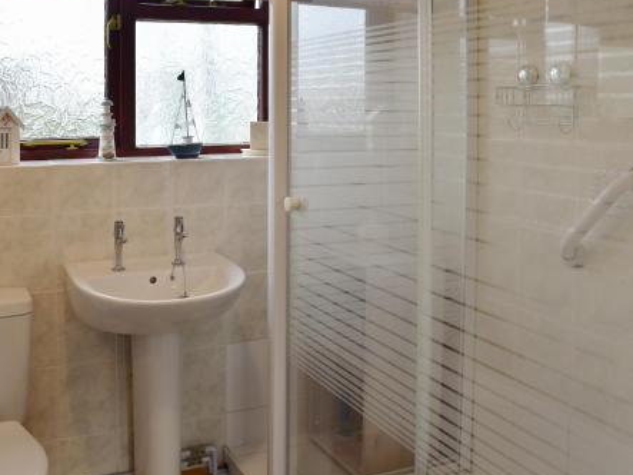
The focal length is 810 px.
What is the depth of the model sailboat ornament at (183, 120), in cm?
289.8
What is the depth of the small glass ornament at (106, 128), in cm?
267.8
